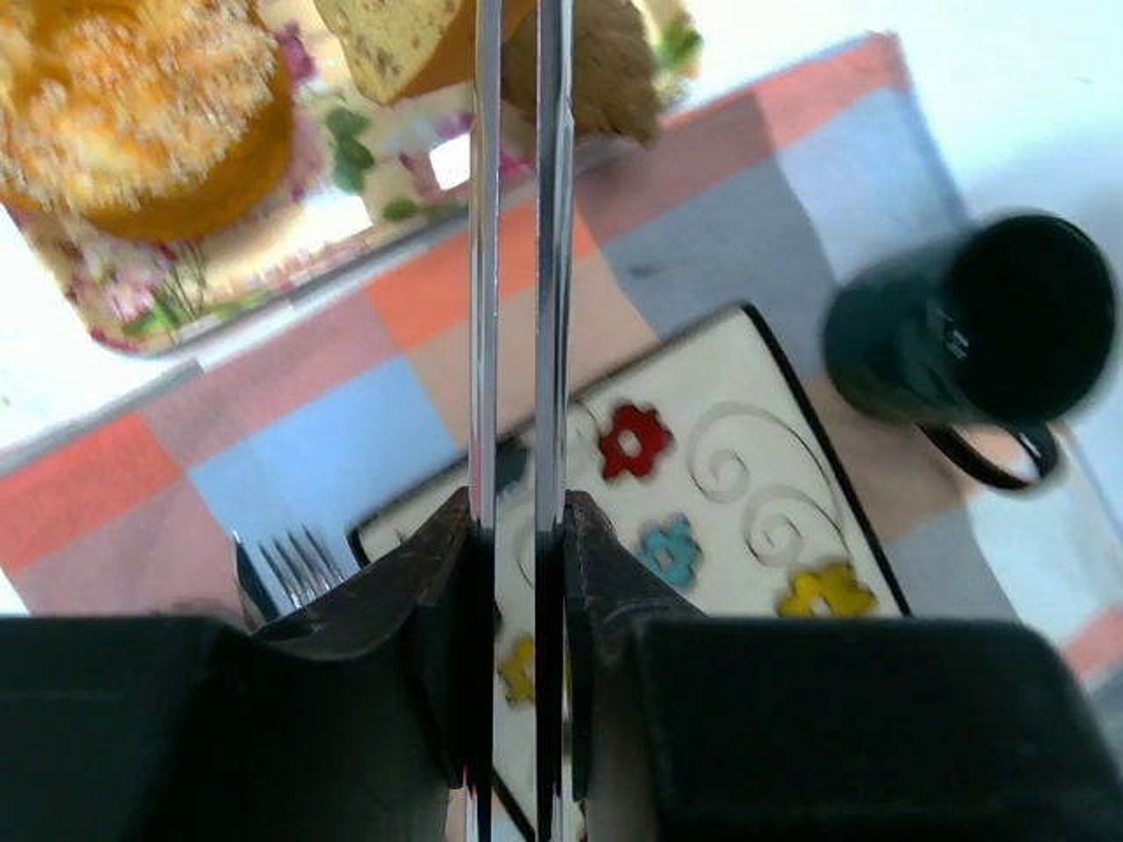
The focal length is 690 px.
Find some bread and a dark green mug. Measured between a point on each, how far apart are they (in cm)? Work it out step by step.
Bread: pixel (407, 48), depth: about 18.1 cm
Dark green mug: pixel (985, 325), depth: about 33.3 cm
Difference across the image: about 25.5 cm
Depth difference = 33.3 - 18.1 = 15.2 cm
Distance = sqrt(difference across the image^2 + depth difference^2) = sqrt(25.5^2 + 15.2^2) = 29.7 cm
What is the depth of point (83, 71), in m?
0.210
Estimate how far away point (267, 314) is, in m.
0.291
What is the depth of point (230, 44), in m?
0.219
